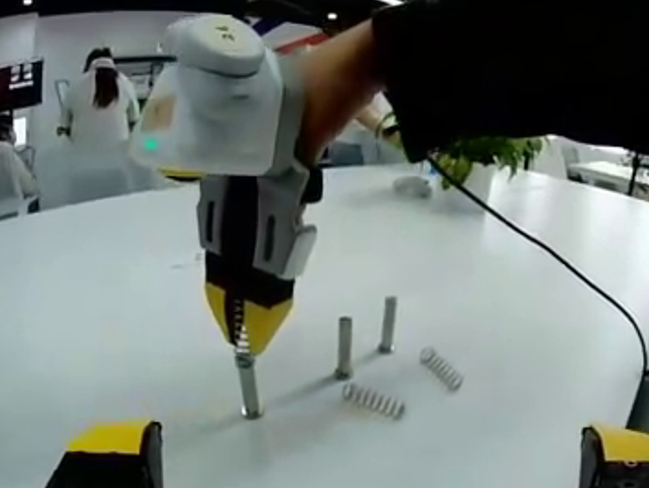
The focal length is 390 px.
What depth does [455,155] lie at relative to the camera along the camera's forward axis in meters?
0.847

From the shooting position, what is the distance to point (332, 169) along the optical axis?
4.808 ft

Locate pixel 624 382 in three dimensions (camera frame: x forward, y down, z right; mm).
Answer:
(290, 144, 301)

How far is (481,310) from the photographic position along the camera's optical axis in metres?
0.451

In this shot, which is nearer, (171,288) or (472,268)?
(171,288)

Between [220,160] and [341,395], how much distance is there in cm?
22.9

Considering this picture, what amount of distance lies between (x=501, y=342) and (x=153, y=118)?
387mm

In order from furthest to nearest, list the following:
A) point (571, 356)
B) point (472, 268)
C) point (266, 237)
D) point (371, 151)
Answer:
1. point (371, 151)
2. point (472, 268)
3. point (571, 356)
4. point (266, 237)

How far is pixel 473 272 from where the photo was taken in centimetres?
56.6

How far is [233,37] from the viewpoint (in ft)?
0.476

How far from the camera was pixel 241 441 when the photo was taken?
0.852ft

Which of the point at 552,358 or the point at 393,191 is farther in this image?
the point at 393,191

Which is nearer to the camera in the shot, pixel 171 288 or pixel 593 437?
pixel 593 437

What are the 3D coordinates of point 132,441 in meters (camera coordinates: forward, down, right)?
(0.086, 0.052, -0.054)

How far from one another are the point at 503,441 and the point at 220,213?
26.5 centimetres

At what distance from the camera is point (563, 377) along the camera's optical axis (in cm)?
31.5

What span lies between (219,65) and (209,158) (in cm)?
4.1

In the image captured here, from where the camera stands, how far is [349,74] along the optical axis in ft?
0.703

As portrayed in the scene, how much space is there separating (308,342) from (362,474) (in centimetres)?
17.1

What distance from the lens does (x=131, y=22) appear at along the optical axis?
407.2 cm

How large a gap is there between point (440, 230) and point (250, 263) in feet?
1.975

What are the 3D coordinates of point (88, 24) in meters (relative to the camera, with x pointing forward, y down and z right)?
(3.781, -2.809, -3.192)

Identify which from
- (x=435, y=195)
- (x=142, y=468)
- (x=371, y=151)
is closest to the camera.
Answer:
(x=142, y=468)
